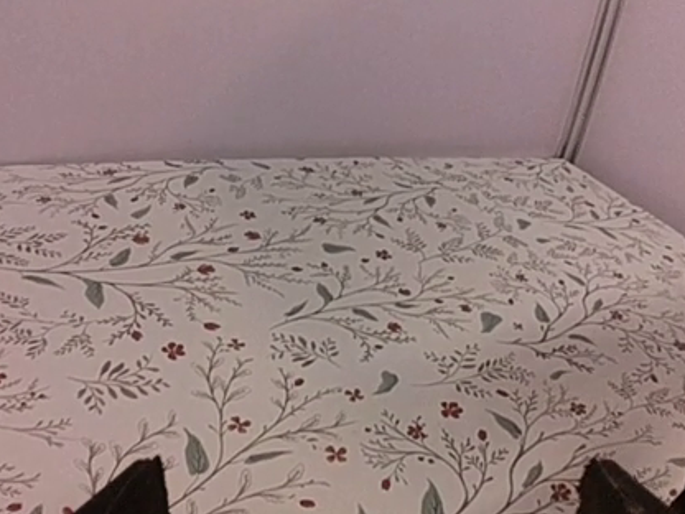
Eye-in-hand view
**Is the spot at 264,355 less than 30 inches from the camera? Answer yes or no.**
Yes

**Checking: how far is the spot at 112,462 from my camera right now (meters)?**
0.294 meters

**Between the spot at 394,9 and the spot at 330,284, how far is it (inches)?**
15.6 inches

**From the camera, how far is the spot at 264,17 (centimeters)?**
60.9 centimeters

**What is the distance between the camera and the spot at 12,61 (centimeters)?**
50.8 centimeters

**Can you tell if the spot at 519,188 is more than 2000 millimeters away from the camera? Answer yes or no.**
No

